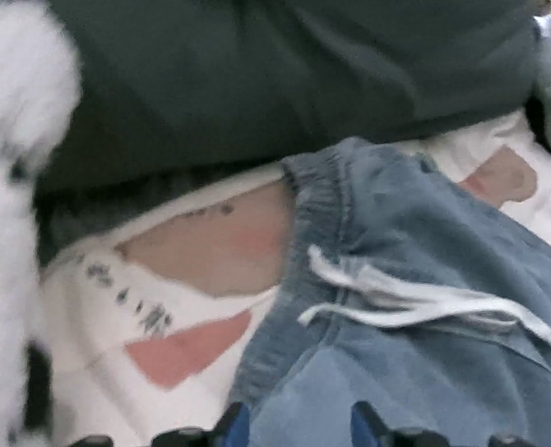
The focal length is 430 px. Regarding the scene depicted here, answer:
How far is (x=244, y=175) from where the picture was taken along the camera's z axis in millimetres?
418

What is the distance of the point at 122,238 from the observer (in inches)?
12.99

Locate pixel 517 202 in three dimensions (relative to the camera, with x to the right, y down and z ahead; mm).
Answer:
(309, -40, 488)

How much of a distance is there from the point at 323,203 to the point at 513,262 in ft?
0.56

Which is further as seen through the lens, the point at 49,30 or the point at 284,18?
the point at 284,18

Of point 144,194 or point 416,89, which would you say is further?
point 416,89

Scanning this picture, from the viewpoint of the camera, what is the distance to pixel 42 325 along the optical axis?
18.0 cm

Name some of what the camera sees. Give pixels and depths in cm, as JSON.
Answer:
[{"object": "white bedsheet", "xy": [101, 320], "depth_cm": 26.2}, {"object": "dark green garment", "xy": [280, 32], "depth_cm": 34.7}, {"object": "white drawstring", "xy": [396, 303], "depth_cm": 30.2}]

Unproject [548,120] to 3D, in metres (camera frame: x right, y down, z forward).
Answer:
(0.402, -0.178, 0.537)

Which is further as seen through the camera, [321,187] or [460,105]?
[460,105]

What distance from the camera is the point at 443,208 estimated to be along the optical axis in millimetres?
333

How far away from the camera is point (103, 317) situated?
26.4cm

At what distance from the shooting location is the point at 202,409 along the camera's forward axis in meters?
0.24

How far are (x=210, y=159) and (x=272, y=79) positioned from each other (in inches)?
3.66

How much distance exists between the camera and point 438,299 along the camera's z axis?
0.970 ft

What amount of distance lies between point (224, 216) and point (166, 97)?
11.7 cm

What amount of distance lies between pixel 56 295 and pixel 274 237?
0.19 metres

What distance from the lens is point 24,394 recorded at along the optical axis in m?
0.14
